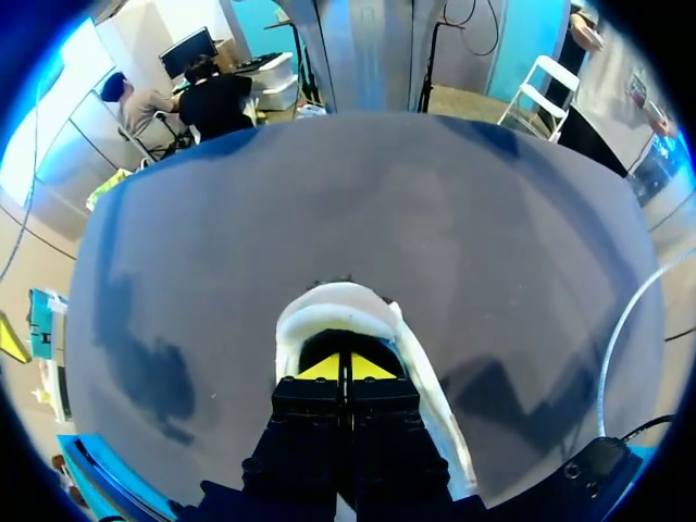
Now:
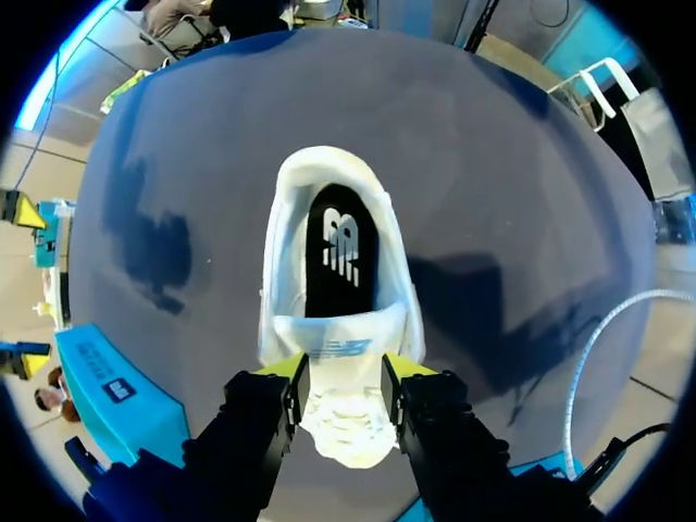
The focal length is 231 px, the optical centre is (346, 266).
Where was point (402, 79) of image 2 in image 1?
[379, 165]
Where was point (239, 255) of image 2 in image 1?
[246, 390]
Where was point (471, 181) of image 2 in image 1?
[475, 259]
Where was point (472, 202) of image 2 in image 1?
[481, 282]
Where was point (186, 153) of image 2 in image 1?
[169, 275]
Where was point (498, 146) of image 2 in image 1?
[490, 209]
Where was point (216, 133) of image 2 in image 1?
[198, 252]
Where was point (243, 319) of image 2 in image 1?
hidden
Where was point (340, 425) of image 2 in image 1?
out of view
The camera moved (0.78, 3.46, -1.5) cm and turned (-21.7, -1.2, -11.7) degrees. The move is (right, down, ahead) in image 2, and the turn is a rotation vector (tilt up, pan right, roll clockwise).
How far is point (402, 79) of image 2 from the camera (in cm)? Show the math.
Same point in image 1: (379, 165)
Lens distortion: too large to triangulate
Depth by eye ≈ 21.0 cm
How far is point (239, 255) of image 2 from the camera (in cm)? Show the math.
Same point in image 1: (246, 390)
Lens distortion: too large to triangulate
Depth by eye ≈ 23.1 cm
